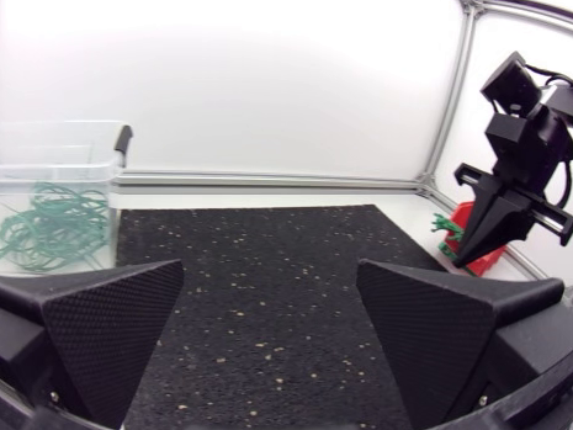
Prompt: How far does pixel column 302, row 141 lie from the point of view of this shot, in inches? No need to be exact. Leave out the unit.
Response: 27

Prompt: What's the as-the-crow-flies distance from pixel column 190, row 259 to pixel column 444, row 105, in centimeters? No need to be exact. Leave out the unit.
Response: 94

